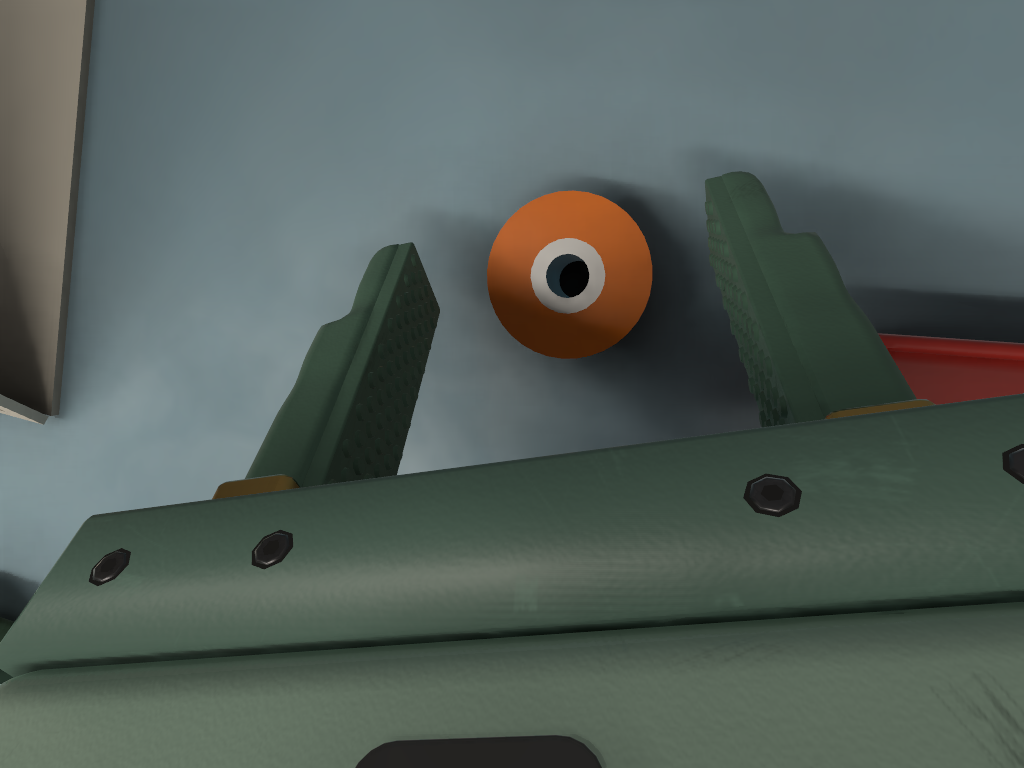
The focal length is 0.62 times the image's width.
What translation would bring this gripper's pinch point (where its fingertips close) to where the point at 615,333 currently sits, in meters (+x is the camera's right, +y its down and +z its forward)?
(0.014, 0.019, 0.007)

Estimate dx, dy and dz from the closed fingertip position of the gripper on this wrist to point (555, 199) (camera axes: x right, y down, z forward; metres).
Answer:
(-0.001, -0.013, 0.006)

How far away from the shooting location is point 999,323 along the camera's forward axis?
0.160 m

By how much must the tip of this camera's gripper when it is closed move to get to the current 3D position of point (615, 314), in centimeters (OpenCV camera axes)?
(1.4, 1.4, 0.6)

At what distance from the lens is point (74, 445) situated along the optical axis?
221mm

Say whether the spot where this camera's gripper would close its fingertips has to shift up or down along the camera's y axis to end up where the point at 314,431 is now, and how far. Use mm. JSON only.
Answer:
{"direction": "down", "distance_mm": 38}

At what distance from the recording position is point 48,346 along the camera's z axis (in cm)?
21.5

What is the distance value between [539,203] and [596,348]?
3.7 cm

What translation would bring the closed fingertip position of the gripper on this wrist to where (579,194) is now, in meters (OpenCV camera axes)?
(0.005, -0.014, 0.005)

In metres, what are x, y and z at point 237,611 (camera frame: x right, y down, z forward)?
(-0.027, 0.022, 0.064)

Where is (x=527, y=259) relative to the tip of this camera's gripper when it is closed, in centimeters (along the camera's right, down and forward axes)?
(-0.7, 0.0, 0.9)

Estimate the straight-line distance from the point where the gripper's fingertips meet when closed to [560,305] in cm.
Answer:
1.5

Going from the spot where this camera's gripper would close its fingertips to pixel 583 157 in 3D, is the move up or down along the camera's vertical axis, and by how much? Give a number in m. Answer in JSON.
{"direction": "up", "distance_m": 0.031}

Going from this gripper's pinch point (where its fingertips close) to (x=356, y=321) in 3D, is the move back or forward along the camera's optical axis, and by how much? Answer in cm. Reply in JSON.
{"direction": "back", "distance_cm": 2.3}

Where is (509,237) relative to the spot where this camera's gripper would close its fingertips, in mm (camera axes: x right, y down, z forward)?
(-12, -5, 9)

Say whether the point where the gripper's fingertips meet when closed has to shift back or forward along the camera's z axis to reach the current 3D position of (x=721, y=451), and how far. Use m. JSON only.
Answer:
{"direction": "back", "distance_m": 0.086}

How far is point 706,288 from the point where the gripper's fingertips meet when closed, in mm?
48

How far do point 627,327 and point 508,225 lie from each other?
3.8 cm

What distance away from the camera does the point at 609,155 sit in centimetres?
17.5

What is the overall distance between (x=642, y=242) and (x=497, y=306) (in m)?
0.038
